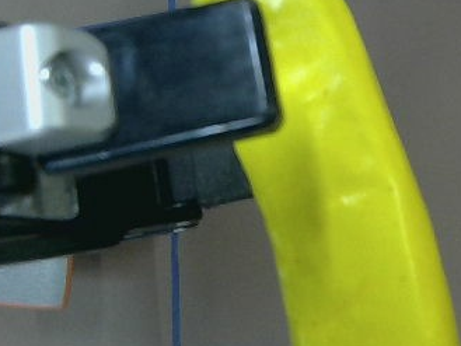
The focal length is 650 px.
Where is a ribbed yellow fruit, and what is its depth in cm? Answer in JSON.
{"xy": [335, 185], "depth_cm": 13.5}
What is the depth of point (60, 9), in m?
0.705
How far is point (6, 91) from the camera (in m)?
0.102
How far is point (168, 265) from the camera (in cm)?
59.5
